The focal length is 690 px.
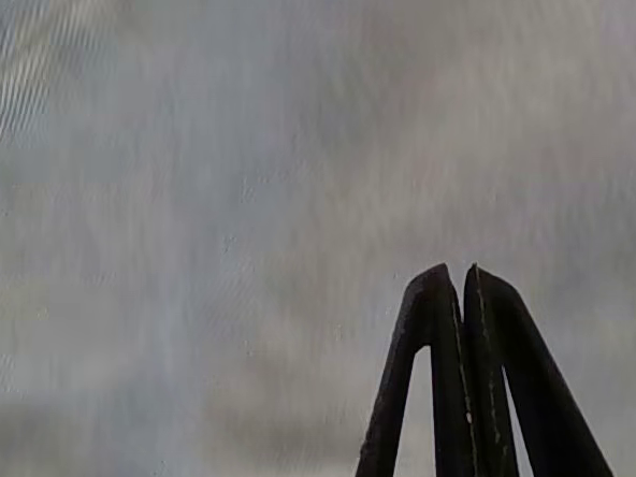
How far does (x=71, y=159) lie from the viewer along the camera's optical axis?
178 mm

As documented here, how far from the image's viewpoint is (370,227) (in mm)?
168

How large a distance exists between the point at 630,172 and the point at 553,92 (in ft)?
0.085

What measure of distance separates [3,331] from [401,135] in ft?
0.394

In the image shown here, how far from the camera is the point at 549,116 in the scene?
15.4cm

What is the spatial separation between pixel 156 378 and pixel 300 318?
0.044m

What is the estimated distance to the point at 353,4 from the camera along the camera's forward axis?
15.4 centimetres

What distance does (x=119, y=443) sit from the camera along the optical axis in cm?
19.7

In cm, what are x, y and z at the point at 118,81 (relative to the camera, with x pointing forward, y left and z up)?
(16.9, 4.5, 3.6)

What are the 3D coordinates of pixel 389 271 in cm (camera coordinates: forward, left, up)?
(17.0, -1.8, -0.8)

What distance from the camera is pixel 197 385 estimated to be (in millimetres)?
187

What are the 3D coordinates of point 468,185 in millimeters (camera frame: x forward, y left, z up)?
(161, -36, 12)

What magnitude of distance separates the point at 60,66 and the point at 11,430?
0.103 m

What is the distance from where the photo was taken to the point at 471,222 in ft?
0.536

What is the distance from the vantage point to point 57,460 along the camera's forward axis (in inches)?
7.97

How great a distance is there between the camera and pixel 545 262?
16.3 cm

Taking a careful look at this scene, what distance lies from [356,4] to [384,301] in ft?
0.226

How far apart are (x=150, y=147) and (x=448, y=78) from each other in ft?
0.237
